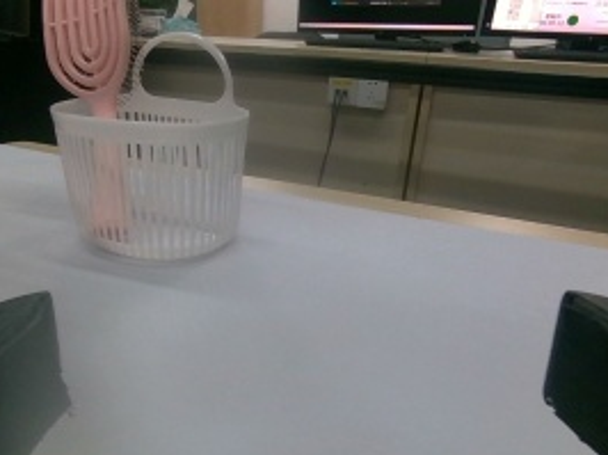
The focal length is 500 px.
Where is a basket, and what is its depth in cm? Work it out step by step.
Position in the image: (156, 161)
Opposite edges: (65, 169), (244, 131)
Size in the image = √((244 − 65)² + (169 − 131)²) = 183 px
Real size ≈ 12.2 cm
Distance from the camera = focal length × real size / size in the image = 500 × 12.2 / 183 = 33.3 cm
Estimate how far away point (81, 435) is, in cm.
20.3
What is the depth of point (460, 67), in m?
1.305
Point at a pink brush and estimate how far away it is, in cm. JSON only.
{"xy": [85, 24], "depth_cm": 35.9}
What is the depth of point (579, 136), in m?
1.282
